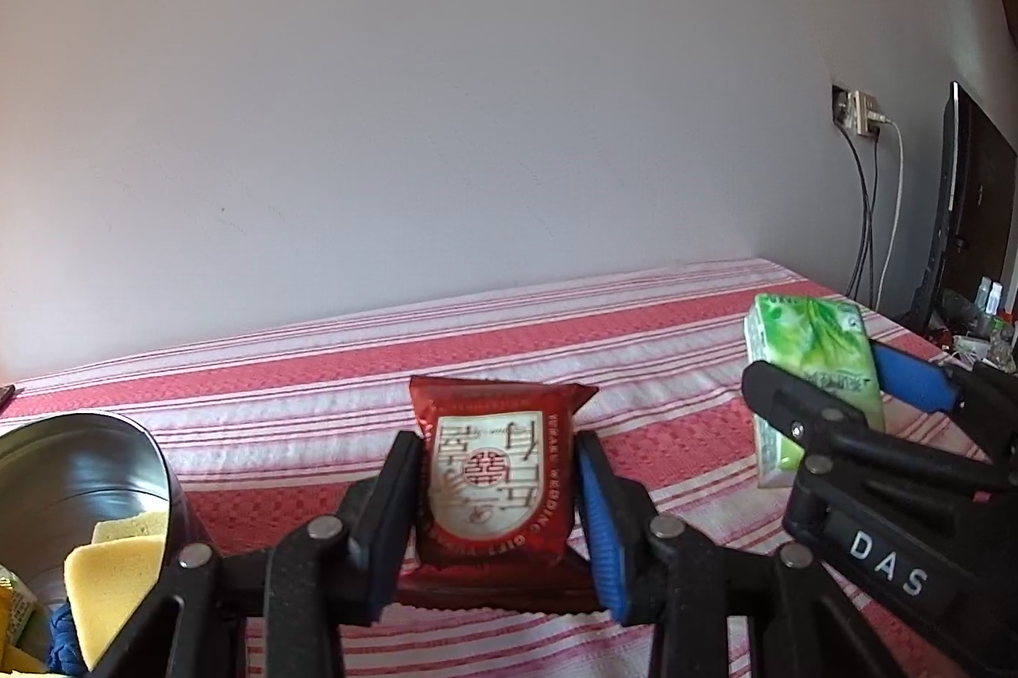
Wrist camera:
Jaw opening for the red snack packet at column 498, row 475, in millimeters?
About 36 millimeters across.
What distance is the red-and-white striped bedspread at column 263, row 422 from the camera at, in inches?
Depth: 11.2 inches.
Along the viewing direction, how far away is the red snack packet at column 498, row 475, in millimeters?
Around 100 millimeters.
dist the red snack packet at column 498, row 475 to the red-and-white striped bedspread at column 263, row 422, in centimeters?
That's roughly 25.1 centimeters.
